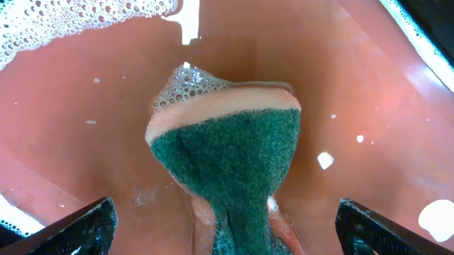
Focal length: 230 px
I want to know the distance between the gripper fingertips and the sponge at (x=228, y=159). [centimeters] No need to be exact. 3 cm
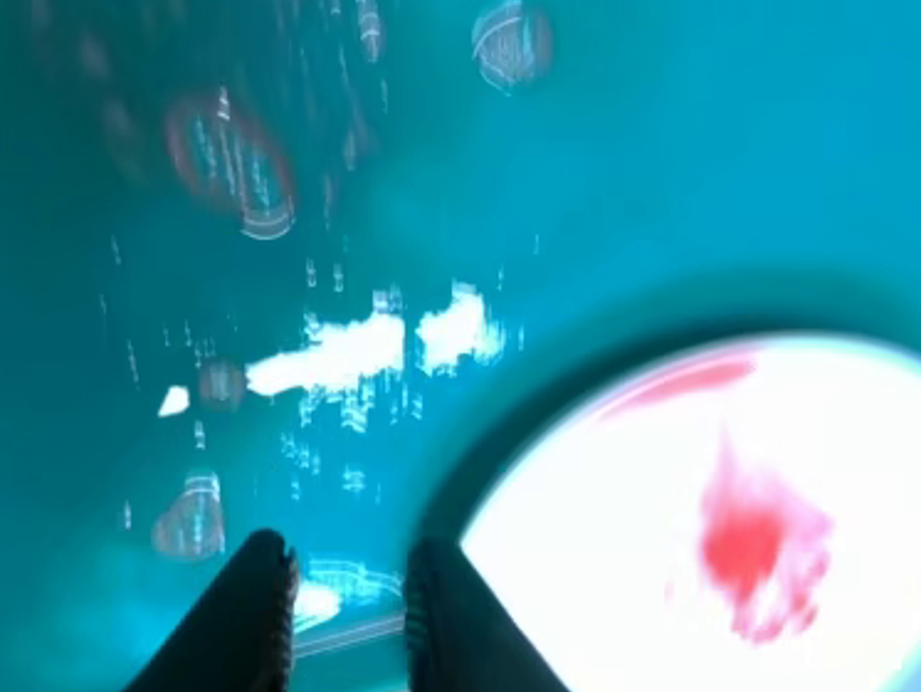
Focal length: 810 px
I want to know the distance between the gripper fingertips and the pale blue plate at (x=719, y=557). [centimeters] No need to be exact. 21 cm
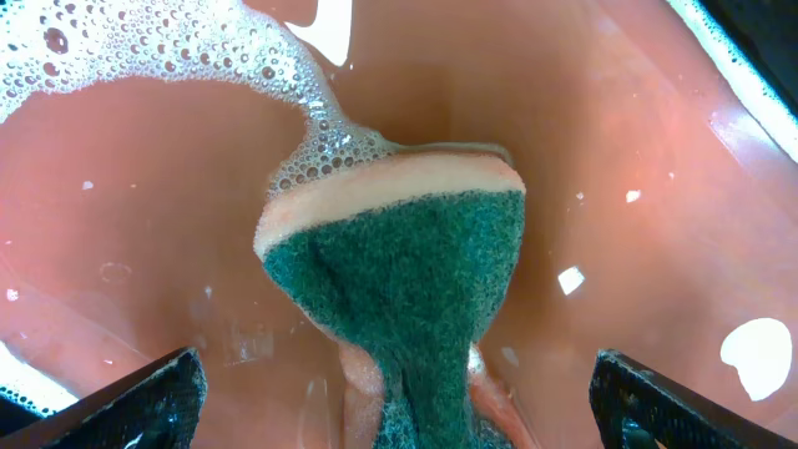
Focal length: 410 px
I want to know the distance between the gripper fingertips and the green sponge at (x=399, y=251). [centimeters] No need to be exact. 4 cm
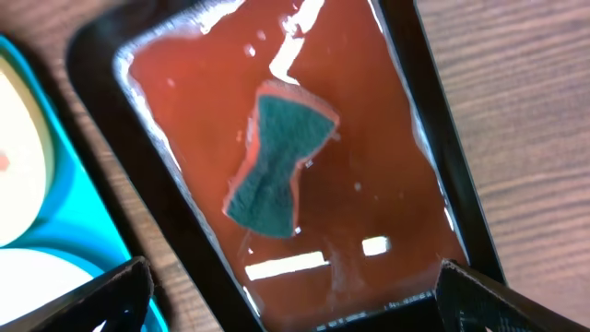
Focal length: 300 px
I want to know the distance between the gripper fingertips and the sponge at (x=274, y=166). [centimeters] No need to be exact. 10 cm
